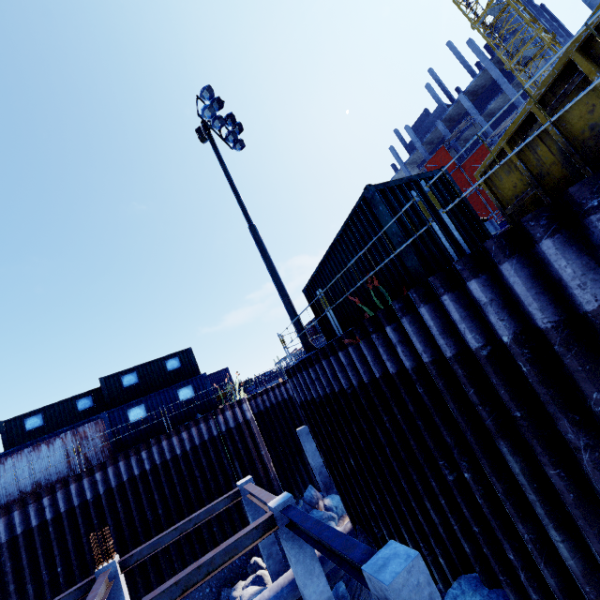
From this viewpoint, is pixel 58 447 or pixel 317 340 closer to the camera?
pixel 58 447

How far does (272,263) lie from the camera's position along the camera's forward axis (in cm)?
1161

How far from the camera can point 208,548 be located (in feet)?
47.9

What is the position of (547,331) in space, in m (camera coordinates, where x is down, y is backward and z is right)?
(0.38, -3.62, 2.98)

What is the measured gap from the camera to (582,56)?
3680 millimetres

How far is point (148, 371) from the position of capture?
2119 centimetres

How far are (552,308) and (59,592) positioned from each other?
19.8 meters

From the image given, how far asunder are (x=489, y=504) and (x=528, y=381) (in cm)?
262

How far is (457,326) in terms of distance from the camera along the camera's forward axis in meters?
4.73

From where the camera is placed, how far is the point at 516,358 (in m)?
4.01

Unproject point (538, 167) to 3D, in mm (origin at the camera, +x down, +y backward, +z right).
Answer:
(-2182, -4934, 3924)

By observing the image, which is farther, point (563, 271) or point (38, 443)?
point (38, 443)

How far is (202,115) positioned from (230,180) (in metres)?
2.58

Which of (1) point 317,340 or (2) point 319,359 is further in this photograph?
(1) point 317,340

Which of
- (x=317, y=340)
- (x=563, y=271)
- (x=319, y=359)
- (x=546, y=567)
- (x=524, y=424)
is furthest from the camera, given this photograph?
(x=317, y=340)

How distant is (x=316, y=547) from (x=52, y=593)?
46.1 ft

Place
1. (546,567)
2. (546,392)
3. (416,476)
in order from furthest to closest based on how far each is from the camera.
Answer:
(416,476), (546,567), (546,392)

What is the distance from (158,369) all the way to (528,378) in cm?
2227

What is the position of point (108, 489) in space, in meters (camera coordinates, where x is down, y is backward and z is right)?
(9.03, -14.27, -9.12)

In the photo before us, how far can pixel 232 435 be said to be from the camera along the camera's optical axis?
17.0 meters

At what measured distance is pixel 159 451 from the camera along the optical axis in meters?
15.6

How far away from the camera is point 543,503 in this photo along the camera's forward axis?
4277mm

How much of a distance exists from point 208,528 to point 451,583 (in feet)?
41.5
